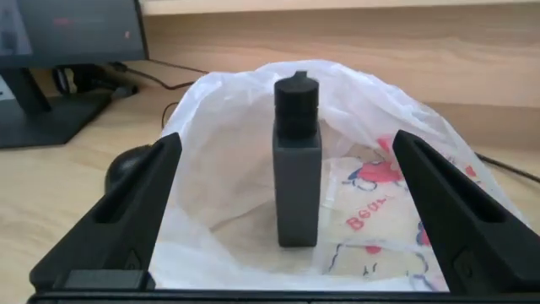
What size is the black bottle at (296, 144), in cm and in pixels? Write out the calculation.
Actual size ≈ 14.3 cm
Endpoints: (296, 72), (296, 246)
Size in the image = 246 - 72 = 174 px
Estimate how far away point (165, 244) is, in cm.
15.3
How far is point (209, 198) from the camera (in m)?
0.255
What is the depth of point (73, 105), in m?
0.505
